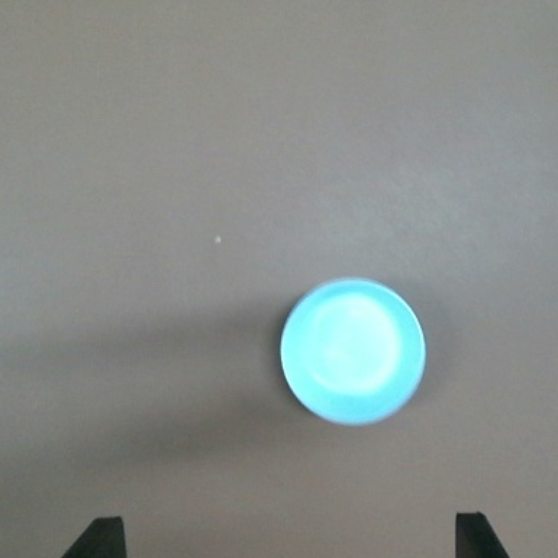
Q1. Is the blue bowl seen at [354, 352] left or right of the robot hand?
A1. right

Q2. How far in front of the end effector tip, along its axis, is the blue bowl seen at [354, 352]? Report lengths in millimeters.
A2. 345 mm

